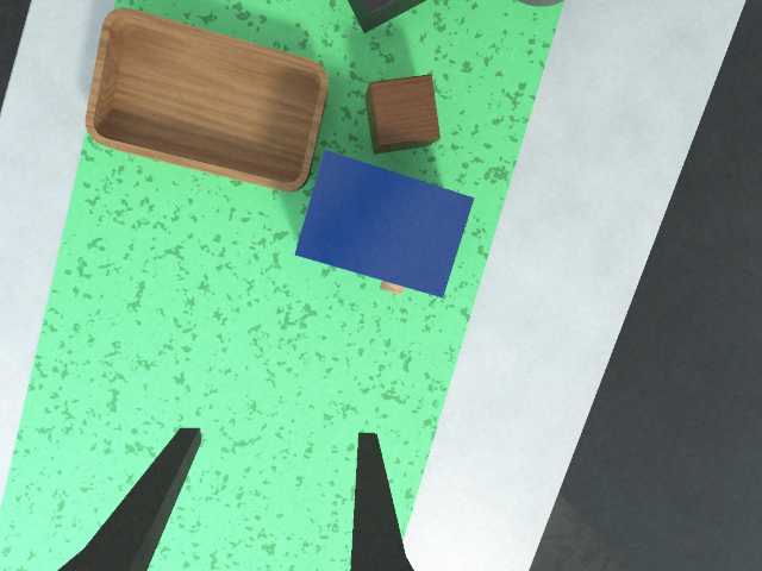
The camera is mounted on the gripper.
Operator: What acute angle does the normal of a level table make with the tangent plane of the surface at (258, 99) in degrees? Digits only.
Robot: 90
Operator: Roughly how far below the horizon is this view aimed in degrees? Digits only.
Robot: 80
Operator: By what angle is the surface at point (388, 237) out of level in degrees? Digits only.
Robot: 0
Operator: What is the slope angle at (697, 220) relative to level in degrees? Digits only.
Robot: 90
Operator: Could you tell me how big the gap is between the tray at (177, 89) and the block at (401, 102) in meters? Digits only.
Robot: 0.030
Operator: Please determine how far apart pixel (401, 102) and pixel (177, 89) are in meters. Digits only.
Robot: 0.175
